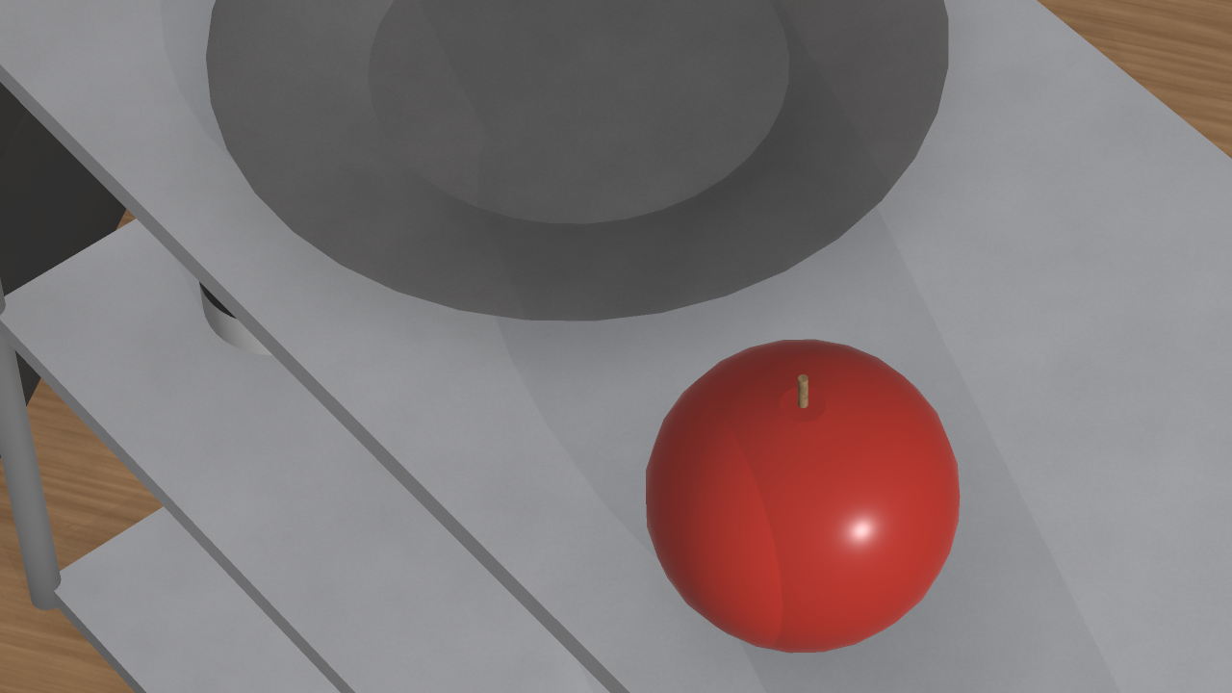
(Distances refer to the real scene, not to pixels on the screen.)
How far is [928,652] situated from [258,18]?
0.284 m

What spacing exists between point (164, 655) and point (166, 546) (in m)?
0.047

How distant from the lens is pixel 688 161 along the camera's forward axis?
1261 millimetres

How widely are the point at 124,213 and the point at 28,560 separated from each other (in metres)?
0.184

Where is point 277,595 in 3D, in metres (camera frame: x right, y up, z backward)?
(-0.102, -0.075, -1.354)

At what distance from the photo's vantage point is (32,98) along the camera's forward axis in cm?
129.0

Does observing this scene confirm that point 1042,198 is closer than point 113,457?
Yes

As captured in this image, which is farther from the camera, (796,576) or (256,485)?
(256,485)

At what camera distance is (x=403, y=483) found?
120.5cm

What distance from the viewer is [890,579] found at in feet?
3.659

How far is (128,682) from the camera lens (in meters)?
1.523

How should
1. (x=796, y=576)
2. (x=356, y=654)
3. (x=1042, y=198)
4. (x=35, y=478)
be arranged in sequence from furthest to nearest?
(x=35, y=478) → (x=356, y=654) → (x=1042, y=198) → (x=796, y=576)

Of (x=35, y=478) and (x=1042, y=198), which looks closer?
(x=1042, y=198)

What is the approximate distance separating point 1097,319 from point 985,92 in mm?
89

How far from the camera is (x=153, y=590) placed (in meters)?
1.538

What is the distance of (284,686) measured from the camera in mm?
1511

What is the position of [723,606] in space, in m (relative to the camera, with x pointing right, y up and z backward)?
(0.027, -0.065, -1.122)

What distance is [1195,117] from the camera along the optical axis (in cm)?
167.8

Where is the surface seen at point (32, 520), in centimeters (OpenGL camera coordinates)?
(-19.5, -5.8, -150.7)

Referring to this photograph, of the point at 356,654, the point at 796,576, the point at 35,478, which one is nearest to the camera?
the point at 796,576

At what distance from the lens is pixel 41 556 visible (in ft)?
4.996

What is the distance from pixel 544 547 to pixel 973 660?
117 millimetres

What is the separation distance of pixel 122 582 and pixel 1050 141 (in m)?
0.423
